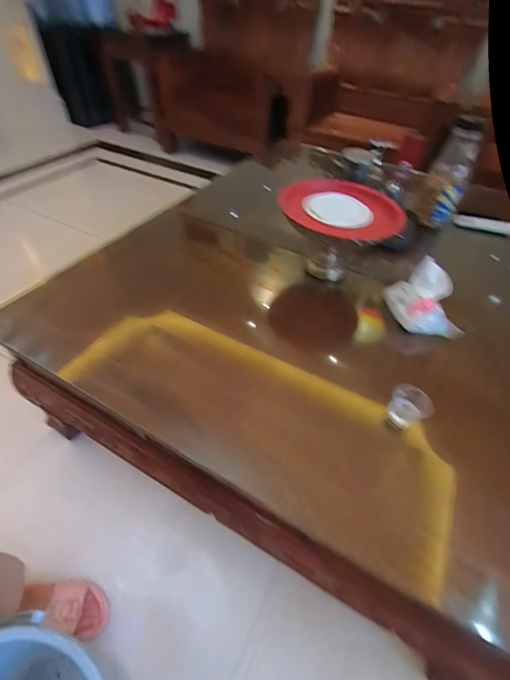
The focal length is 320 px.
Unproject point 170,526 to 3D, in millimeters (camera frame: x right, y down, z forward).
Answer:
(-254, 563, 977)

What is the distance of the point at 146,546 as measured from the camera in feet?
3.109

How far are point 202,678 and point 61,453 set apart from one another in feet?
2.244

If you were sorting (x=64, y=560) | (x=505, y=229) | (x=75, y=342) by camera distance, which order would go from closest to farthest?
1. (x=64, y=560)
2. (x=505, y=229)
3. (x=75, y=342)

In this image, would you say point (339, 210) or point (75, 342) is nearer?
point (339, 210)

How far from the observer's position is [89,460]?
3.319 ft

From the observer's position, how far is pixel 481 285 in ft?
3.533

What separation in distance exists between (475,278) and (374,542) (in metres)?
0.986

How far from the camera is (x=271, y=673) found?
0.745 m

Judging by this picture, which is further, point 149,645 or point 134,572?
point 134,572

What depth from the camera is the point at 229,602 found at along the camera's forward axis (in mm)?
851

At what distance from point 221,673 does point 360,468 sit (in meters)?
0.660

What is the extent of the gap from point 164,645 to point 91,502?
16.42 inches

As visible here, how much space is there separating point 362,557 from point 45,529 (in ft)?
2.888

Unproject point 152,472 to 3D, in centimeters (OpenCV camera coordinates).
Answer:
(-23.2, 30.1, 73.3)

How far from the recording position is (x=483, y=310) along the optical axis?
106.0 cm

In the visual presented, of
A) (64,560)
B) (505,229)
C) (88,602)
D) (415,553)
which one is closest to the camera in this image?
(415,553)

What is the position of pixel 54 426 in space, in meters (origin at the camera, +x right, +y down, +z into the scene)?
(-0.621, 0.269, 1.003)

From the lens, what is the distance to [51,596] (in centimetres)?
76.3

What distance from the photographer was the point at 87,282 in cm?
140.0

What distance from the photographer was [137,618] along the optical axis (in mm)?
853

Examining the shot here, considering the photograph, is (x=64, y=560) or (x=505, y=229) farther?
(x=505, y=229)

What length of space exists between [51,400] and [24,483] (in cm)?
29.7
